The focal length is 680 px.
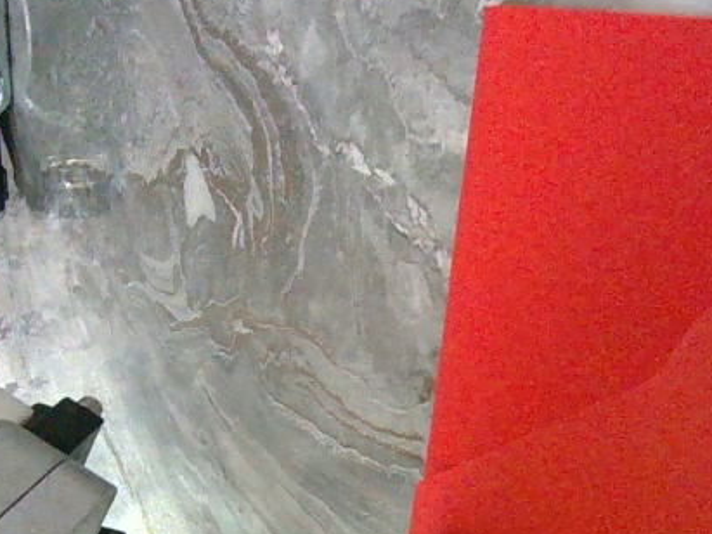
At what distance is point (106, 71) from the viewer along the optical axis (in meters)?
0.236

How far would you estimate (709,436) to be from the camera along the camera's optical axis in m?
0.057

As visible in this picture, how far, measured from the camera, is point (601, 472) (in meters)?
0.067

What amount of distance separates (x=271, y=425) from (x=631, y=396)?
0.103 m

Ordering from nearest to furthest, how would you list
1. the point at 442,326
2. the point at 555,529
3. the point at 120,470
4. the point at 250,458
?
1. the point at 555,529
2. the point at 442,326
3. the point at 250,458
4. the point at 120,470

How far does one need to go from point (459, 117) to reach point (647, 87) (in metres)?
0.029

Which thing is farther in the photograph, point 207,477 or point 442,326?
point 207,477

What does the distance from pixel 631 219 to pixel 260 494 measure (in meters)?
0.128

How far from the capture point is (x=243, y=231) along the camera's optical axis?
0.151 meters

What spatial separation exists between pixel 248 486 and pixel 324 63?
108mm

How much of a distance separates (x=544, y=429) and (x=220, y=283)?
0.110 metres

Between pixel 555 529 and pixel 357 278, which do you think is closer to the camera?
pixel 555 529

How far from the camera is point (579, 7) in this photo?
2.68 inches

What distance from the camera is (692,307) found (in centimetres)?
5.8

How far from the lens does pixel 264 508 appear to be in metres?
0.163

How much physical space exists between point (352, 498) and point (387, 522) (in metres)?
0.011

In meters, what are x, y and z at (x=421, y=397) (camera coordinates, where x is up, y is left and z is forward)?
(-0.020, -0.010, 0.100)

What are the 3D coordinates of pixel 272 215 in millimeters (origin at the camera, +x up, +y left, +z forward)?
(10, 16, 138)

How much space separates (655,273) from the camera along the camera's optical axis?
6.1 cm

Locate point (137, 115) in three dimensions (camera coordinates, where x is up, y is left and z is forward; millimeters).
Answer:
(45, 64, 211)

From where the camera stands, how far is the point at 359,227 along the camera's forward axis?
4.31 inches

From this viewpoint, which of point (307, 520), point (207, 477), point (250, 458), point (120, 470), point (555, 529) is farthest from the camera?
point (120, 470)

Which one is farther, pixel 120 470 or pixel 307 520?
pixel 120 470
